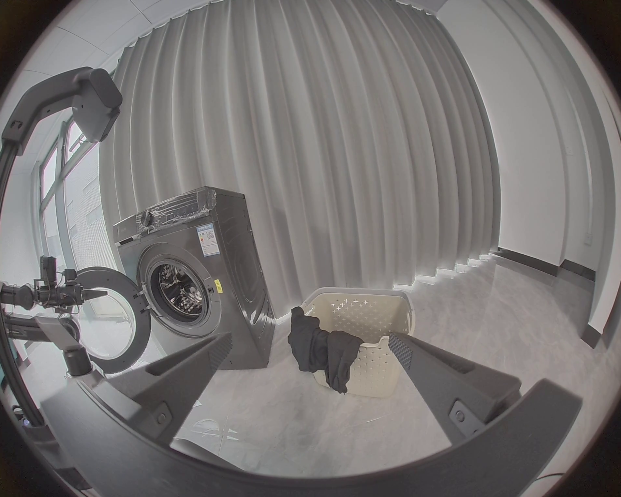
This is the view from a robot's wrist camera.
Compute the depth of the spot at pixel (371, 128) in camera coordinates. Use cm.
The spot at pixel (371, 128) sits about 86.3 centimetres away.
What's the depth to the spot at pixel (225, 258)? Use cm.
The spot at pixel (225, 258) sits about 56.7 centimetres away.
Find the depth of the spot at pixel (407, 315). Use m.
The depth is 0.505 metres.
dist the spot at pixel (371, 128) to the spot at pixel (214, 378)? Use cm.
Close to 163.7 centimetres.
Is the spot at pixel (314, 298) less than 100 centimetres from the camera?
yes
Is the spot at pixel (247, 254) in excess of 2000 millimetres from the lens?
no
